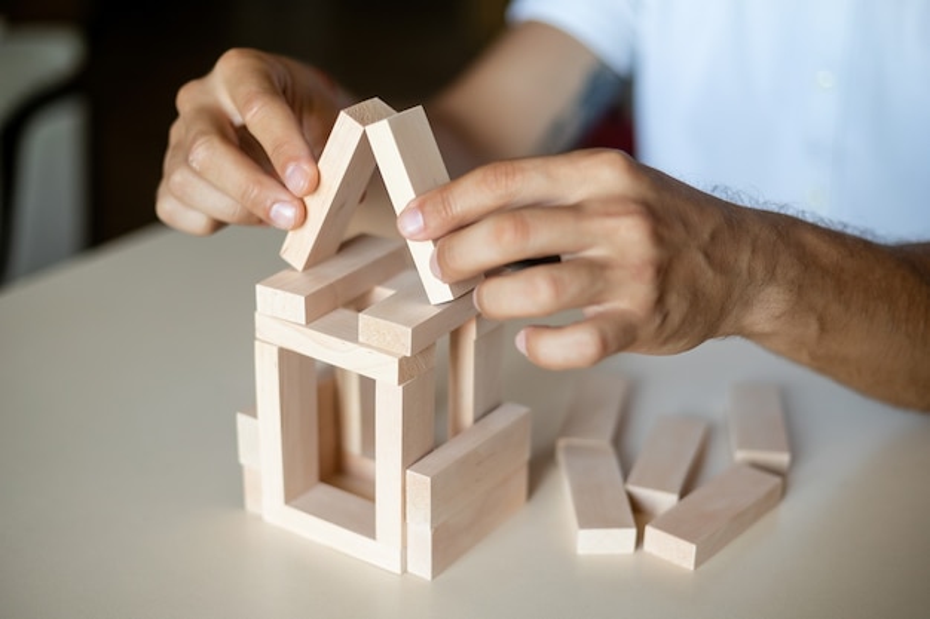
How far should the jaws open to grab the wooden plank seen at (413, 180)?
About 0.9 inches.
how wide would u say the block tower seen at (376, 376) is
About 3.7 inches.
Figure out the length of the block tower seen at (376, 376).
About 7.2 inches.
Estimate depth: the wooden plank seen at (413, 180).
About 24.3 inches.
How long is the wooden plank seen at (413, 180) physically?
About 2.8 inches.
